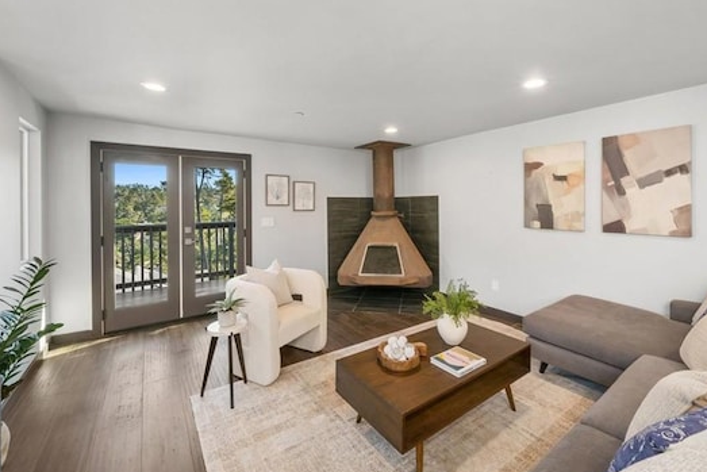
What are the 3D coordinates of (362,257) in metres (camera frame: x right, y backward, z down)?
(0.17, -4.59, 0.29)

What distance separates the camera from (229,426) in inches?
80.5

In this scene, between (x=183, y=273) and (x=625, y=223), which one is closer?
(x=625, y=223)

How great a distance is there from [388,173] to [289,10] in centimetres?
333

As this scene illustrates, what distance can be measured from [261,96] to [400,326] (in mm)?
2729

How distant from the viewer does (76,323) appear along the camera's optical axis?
346 cm

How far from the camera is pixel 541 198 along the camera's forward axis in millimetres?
3226

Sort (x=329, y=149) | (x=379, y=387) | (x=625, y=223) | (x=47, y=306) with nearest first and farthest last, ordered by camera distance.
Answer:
(x=379, y=387) < (x=625, y=223) < (x=47, y=306) < (x=329, y=149)

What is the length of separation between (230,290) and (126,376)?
3.45ft

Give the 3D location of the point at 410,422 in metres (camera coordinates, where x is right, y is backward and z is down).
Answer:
(0.28, -1.48, 0.86)

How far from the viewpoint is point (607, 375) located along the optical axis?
2004mm

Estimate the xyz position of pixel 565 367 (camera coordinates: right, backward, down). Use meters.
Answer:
(1.58, -2.24, 0.96)

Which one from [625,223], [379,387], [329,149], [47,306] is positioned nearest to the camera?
[379,387]

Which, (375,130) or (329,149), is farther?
(329,149)

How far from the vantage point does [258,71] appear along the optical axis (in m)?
2.11

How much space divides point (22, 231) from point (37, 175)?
553mm

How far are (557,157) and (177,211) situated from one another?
430 cm

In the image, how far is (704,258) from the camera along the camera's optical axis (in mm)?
2249

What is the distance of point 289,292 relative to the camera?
10.2 feet

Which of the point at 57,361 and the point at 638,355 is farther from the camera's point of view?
the point at 57,361

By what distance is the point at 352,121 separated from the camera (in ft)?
10.9

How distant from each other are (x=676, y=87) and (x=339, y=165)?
391 centimetres

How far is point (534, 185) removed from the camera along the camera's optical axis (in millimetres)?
3270
